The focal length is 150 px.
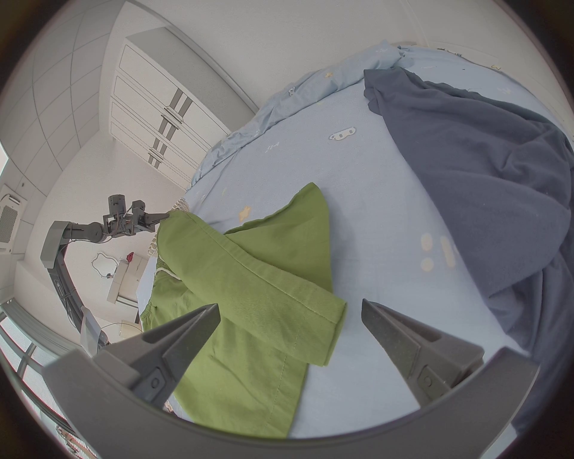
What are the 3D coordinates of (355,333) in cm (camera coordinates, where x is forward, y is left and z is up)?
(9.9, -5.3, -7.9)

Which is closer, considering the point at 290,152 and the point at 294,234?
the point at 294,234

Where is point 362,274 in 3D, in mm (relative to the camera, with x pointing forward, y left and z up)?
(120, -64, -38)

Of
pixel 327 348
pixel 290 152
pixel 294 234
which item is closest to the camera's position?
pixel 327 348

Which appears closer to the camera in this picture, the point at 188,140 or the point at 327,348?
the point at 327,348

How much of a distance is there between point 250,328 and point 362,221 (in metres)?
0.14

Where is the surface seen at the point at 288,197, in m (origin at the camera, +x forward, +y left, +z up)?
(0.239, -0.004, 0.050)

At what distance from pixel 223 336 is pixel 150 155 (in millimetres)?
2547

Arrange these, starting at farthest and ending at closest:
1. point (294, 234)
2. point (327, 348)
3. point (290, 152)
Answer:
point (290, 152), point (294, 234), point (327, 348)

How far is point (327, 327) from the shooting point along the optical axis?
90 mm

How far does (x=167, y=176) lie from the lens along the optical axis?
193.7 cm

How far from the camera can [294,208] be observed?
0.20 meters

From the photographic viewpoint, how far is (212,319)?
80mm

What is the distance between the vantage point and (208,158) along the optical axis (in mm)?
906

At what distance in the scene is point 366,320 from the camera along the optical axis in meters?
0.08

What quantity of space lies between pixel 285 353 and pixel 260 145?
56.5 cm

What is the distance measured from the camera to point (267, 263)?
0.14 meters

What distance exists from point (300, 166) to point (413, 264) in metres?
0.23

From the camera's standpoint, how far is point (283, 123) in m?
0.50

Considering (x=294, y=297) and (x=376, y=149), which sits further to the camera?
(x=376, y=149)

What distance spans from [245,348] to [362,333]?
4.74 inches

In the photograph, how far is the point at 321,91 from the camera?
16.47 inches

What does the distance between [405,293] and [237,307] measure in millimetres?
138
